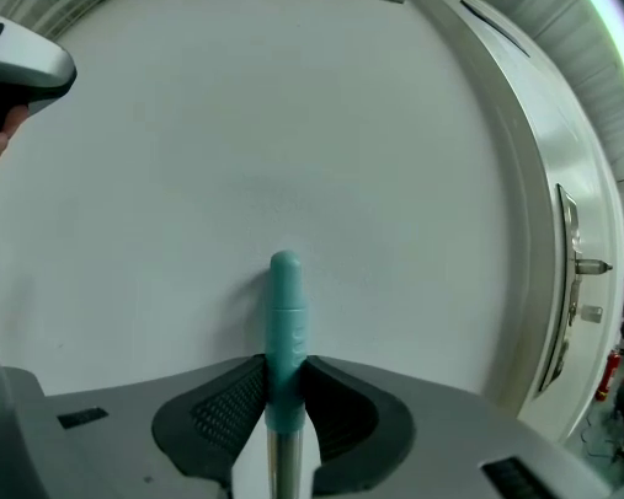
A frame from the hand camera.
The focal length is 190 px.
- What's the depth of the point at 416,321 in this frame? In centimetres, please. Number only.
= 11.9
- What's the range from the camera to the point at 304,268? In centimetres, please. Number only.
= 11.2
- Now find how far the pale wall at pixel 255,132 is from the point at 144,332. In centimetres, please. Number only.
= 16.5
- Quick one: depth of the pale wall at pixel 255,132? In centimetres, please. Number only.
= 11.6
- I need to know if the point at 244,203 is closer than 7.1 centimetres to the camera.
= no
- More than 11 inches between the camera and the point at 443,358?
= no
